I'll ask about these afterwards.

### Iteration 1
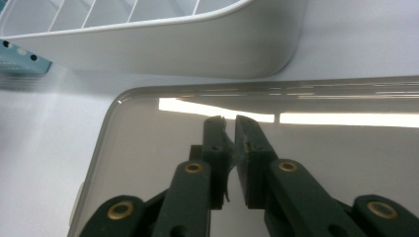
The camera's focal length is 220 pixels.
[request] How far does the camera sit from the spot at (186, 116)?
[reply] ~18.5 cm

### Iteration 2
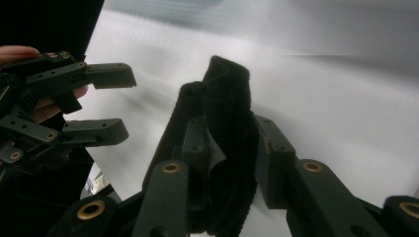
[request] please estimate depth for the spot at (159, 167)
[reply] ~6.9 cm

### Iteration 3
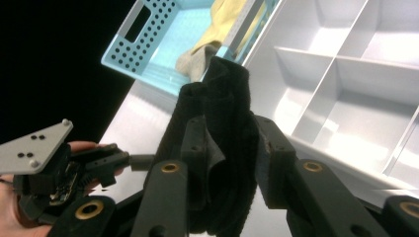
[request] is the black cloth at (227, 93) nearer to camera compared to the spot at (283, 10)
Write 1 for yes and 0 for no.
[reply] 1
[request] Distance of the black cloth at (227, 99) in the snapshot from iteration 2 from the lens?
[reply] ~8.5 cm
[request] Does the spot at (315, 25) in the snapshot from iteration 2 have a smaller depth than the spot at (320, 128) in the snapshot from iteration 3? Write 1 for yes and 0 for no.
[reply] 1

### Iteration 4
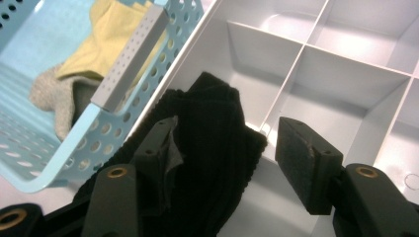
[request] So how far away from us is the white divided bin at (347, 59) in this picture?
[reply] ~13.0 cm
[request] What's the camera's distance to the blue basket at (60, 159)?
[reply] ~12.6 cm
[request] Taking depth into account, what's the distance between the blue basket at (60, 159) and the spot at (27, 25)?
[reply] ~28.7 cm

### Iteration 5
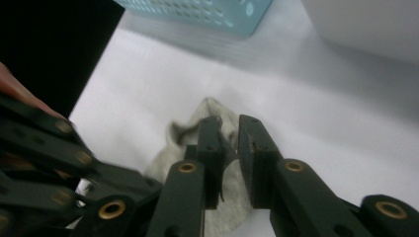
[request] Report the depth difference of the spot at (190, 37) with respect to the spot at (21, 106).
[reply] ~13.4 cm
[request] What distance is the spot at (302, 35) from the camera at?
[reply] ~16.5 cm
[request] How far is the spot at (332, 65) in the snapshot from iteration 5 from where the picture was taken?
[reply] ~14.6 cm
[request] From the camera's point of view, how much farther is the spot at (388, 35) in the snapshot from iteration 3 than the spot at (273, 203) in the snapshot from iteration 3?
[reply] ~12.9 cm

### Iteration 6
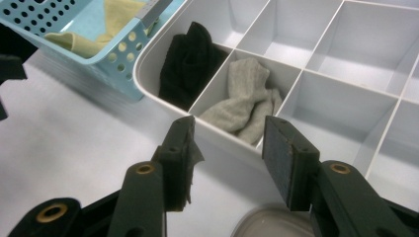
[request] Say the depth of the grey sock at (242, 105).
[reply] ~16.9 cm
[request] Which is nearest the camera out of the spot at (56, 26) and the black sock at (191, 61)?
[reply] the black sock at (191, 61)
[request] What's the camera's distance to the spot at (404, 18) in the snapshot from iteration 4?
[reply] ~16.6 cm
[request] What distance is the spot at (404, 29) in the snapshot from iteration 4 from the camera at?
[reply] ~17.0 cm
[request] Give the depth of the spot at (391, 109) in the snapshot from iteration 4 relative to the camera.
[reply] ~12.2 cm
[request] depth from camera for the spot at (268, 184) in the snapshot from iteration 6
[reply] ~18.3 cm
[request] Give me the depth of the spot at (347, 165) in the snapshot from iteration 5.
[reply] ~12.5 cm
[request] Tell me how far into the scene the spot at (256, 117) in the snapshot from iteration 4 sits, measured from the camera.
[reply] ~18.6 cm
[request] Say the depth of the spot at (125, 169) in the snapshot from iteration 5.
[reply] ~12.3 cm
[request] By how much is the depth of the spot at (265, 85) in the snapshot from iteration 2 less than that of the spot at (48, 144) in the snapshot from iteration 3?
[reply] 4.9 cm
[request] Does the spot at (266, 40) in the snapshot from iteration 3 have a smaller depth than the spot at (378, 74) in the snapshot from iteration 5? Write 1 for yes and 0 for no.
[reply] 0
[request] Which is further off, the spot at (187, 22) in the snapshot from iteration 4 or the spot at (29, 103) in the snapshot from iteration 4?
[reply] the spot at (29, 103) in the snapshot from iteration 4
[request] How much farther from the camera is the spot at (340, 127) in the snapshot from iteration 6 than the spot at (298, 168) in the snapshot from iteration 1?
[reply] 11.7 cm
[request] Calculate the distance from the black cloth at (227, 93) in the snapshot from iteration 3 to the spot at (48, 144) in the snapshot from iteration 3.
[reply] ~20.3 cm
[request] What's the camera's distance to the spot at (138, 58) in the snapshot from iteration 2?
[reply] ~27.0 cm
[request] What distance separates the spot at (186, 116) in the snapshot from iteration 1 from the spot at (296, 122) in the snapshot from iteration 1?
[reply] ~8.8 cm
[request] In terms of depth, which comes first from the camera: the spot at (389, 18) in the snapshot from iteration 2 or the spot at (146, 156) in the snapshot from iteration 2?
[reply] the spot at (389, 18) in the snapshot from iteration 2
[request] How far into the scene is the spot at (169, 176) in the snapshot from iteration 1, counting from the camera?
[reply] ~17.5 cm
